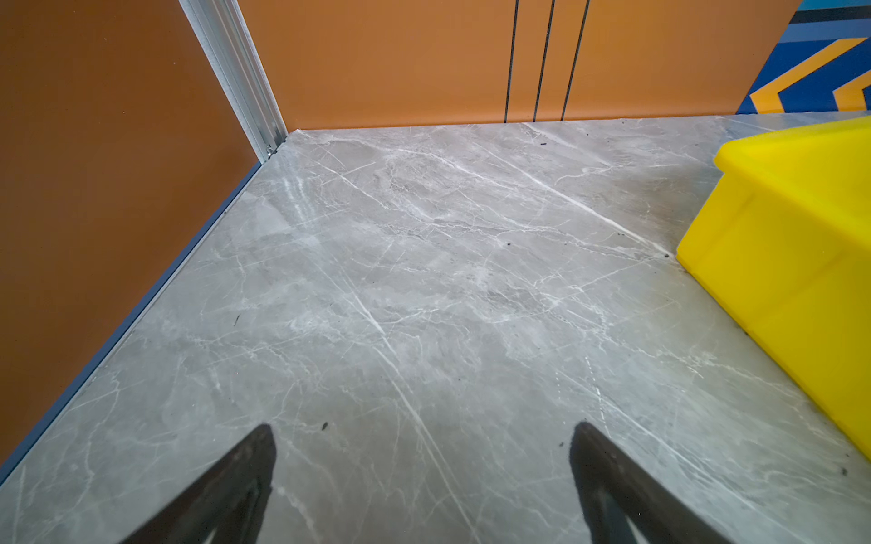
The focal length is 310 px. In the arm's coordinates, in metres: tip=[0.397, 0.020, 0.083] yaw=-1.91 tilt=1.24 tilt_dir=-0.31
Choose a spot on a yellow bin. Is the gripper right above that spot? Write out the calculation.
Yellow bin: at (775, 246)
Spot straight below the gripper: (436, 493)
Error right in the picture ≈ 0.177 m
Error up in the picture ≈ 0.084 m
Picture right, in the arm's axes = (cos(yaw), sin(yaw)) = (cos(-1.91), sin(-1.91)) = (-0.333, -0.943)
Picture up, in the arm's axes = (-sin(yaw), cos(yaw)) = (0.943, -0.333)
Move = error right × picture right + error up × picture up = 0.177 × (-0.333, -0.943) + 0.084 × (0.943, -0.333) = (0.020, -0.195) m
New position = tip + move = (0.397, 0.020) + (0.020, -0.195) = (0.417, -0.175) m
Length of the move = √(0.020² + (-0.195)²) = 0.196 m
Lined up (within 0.02 m)? 0.196 ≥ 0.02, so no
